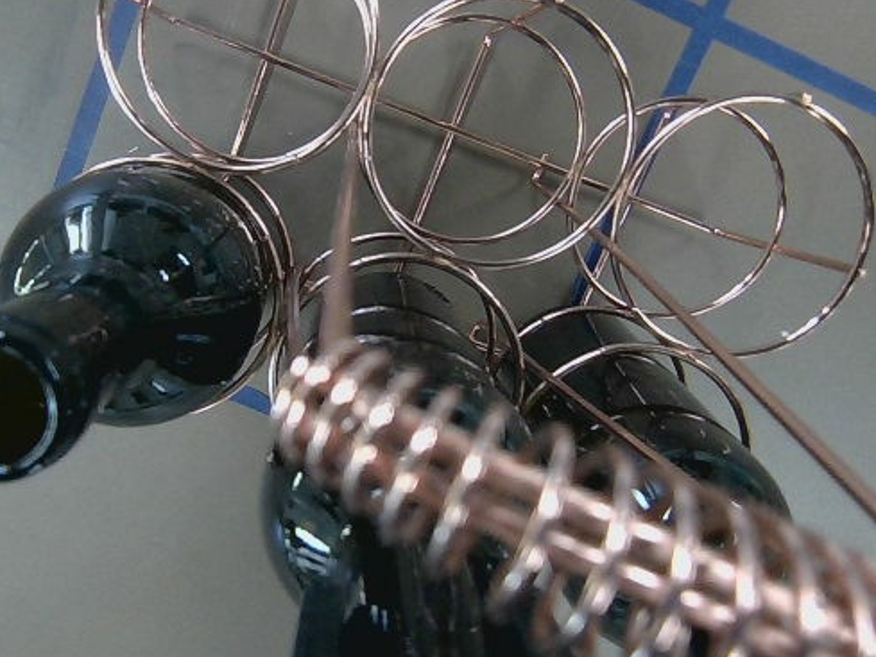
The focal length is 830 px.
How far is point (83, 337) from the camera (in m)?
0.142
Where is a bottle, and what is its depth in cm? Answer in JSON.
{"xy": [129, 314], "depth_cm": 17.6}
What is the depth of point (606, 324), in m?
0.351
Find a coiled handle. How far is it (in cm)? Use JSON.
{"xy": [771, 645], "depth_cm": 9.9}
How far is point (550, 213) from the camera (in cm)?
37.8
